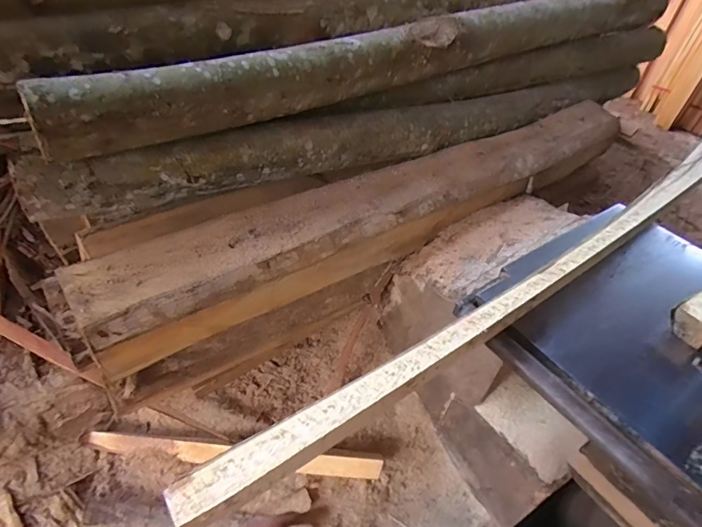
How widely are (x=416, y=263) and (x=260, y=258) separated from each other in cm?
47.7

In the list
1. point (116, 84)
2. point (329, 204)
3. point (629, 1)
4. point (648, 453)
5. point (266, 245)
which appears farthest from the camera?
point (629, 1)

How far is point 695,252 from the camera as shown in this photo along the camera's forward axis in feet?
3.622

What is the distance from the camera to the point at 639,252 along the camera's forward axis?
1099 millimetres

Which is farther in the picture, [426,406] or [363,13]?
[426,406]

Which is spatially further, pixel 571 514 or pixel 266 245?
pixel 571 514

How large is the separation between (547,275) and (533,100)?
0.954 metres

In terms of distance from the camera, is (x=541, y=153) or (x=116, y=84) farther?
(x=541, y=153)

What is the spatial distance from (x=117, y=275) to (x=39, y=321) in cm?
63.3

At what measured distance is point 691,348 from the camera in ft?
2.900

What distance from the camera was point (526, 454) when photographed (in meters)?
1.064

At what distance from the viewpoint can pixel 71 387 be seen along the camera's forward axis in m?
1.189

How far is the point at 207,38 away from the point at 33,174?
0.482m

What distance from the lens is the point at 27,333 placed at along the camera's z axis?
1.237 metres

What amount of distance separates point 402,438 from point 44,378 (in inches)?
42.12

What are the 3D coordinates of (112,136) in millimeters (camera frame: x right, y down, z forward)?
(-476, -254, 852)

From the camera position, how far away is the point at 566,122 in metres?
1.582

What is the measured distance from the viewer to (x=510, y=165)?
1.371 metres

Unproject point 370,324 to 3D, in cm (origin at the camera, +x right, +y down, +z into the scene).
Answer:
(6.6, 20.7, 146.1)

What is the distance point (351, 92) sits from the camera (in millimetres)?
1138

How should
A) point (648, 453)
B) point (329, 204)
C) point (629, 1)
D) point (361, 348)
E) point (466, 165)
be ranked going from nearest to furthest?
1. point (648, 453)
2. point (329, 204)
3. point (466, 165)
4. point (361, 348)
5. point (629, 1)

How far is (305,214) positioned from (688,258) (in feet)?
3.164

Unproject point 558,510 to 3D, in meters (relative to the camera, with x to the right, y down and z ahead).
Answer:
(0.676, 0.805, 1.390)
